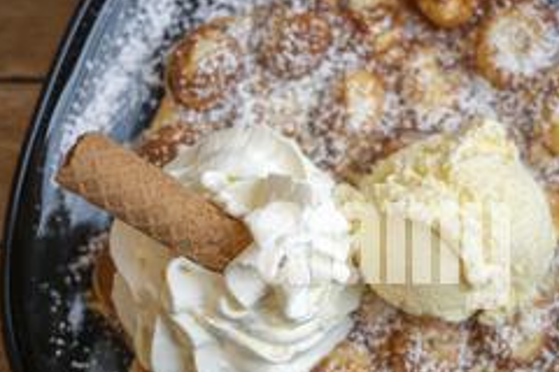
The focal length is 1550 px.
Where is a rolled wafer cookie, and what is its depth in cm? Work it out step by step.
Location: (152, 201)
Edge pixels: (68, 152), (241, 252)
Size in the image = √((241 - 68)² + (252 - 152)²) = 200 px
Real size ≈ 5.6 cm
Depth = focal length × real size / size in the image = 1550 × 5.6 / 200 = 43.4 cm
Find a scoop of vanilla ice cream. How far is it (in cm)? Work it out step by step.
Location: (455, 226)
Edge pixels: (359, 235), (550, 217)
Size in the image = √((550 - 359)² + (235 - 217)²) = 192 px
Real size ≈ 5.7 cm
Depth = focal length × real size / size in the image = 1550 × 5.7 / 192 = 46.0 cm
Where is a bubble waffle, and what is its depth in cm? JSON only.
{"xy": [392, 359], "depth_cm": 49.2}
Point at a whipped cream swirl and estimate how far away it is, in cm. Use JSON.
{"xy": [255, 289], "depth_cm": 44.7}
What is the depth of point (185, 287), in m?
0.460
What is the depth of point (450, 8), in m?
0.500
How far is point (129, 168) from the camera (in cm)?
43.1
